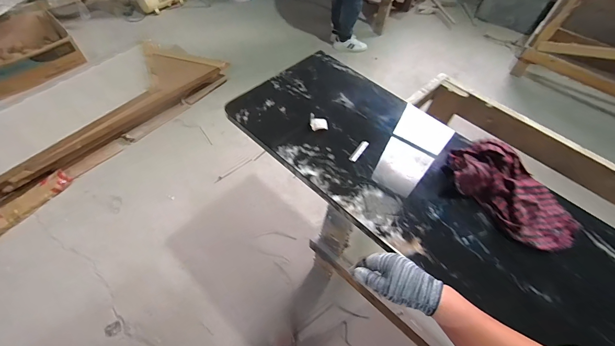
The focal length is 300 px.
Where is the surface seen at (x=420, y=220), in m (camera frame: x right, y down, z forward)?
(0.264, 0.111, 0.702)

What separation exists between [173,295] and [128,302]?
18.2cm

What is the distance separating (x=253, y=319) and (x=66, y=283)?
814 millimetres

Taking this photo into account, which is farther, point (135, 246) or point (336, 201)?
point (135, 246)

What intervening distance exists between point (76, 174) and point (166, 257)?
71.4cm

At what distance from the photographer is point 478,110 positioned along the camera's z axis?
1021 mm

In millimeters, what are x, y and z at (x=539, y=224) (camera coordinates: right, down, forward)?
(551, 122, 711)

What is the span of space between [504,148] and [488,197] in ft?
0.418

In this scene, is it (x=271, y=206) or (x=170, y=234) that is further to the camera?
(x=271, y=206)

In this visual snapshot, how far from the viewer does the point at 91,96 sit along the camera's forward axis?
168.1 cm

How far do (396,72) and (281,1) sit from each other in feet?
3.821

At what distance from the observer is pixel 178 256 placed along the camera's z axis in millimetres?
1383

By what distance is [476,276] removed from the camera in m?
0.641

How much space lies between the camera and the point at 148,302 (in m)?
1.261

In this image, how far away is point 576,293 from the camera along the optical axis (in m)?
0.636

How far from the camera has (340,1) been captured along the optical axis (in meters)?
2.054

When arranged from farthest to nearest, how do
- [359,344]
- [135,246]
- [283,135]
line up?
[135,246] > [359,344] > [283,135]

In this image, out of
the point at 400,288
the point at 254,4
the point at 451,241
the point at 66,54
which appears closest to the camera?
the point at 400,288

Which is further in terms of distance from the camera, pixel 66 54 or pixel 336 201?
pixel 66 54

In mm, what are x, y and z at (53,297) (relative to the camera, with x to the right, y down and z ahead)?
(-1054, 517, 1240)

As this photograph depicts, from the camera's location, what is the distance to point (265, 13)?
254.4 cm

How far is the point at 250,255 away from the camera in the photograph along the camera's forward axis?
1445mm

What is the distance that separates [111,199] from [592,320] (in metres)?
1.865
